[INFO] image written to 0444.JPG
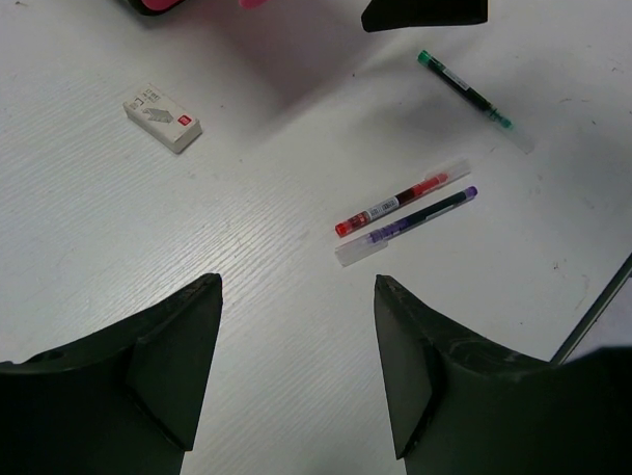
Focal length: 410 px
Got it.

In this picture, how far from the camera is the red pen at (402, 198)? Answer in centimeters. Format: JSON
{"estimate_cm": 34.7}
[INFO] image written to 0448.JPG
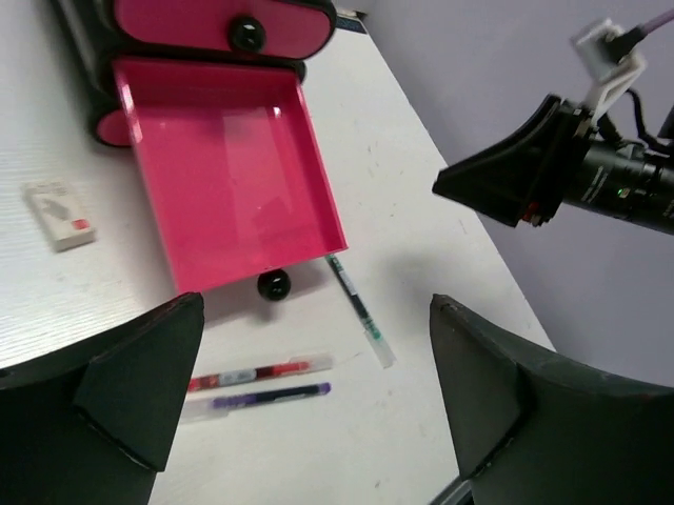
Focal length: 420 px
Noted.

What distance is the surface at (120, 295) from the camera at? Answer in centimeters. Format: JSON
{"estimate_cm": 33.2}
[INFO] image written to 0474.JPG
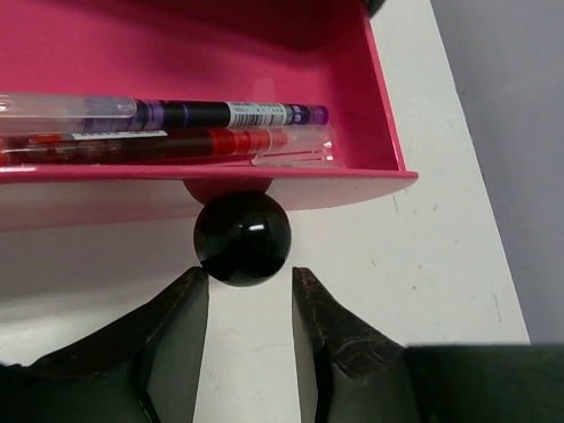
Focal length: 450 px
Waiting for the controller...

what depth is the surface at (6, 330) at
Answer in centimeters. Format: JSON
{"estimate_cm": 16.8}
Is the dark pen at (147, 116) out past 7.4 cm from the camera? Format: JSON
{"estimate": true}
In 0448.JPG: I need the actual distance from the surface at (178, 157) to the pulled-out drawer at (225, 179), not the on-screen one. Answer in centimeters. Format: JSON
{"estimate_cm": 4.5}
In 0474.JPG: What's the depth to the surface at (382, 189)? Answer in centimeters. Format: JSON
{"estimate_cm": 18.8}
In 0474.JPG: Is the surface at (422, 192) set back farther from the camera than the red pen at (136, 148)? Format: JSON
{"estimate": true}
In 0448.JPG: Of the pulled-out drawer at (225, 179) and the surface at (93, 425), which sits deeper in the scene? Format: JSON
{"estimate": "pulled-out drawer at (225, 179)"}
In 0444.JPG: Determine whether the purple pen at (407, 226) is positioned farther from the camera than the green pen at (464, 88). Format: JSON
{"estimate": false}
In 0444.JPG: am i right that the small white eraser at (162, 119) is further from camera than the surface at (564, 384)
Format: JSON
{"estimate": true}
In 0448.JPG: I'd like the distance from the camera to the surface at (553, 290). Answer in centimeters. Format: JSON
{"estimate_cm": 65.2}
